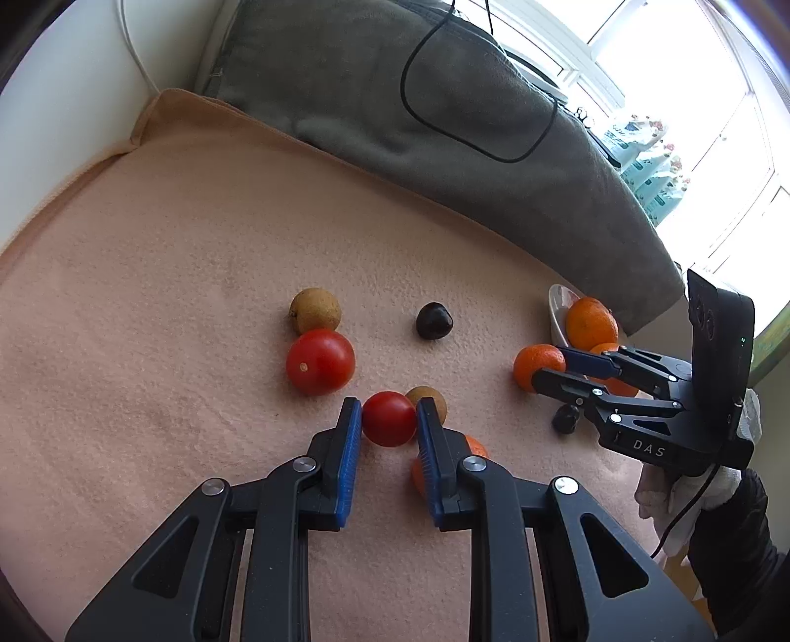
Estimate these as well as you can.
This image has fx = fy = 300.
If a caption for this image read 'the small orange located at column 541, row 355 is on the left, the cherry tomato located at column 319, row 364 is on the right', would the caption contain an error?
yes
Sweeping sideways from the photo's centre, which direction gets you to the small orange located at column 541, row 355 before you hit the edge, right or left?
right
